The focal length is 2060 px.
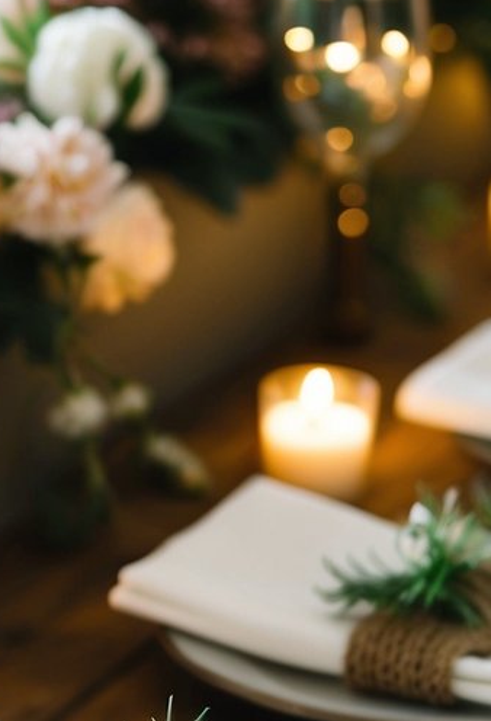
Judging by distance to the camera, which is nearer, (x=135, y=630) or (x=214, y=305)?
(x=135, y=630)

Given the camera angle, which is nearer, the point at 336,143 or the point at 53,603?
the point at 53,603

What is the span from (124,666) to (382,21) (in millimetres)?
656

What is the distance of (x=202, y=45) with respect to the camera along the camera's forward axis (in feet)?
5.83

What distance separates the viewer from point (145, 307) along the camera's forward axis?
175cm

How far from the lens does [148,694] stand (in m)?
1.31

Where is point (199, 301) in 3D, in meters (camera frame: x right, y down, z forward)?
(-0.04, -0.05, 1.83)

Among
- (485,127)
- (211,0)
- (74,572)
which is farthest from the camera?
(485,127)

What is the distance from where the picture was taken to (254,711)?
4.20 feet

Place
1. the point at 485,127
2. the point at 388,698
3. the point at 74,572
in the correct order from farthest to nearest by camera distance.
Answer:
the point at 485,127
the point at 74,572
the point at 388,698

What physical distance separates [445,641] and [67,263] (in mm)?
429

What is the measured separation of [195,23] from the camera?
1800mm

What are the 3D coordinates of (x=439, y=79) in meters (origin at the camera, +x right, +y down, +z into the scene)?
(0.21, -0.30, 2.26)

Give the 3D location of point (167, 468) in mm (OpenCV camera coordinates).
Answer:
(-61, 85, 1608)

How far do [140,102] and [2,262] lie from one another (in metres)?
0.19

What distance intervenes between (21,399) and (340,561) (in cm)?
33

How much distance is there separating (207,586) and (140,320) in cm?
48

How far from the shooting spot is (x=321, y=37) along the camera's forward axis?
69.2 inches

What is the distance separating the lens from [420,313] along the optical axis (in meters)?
1.96

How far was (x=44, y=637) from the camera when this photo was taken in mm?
1394

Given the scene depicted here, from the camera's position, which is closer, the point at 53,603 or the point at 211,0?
the point at 53,603

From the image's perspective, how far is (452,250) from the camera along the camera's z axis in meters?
2.17

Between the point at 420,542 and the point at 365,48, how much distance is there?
21.2 inches
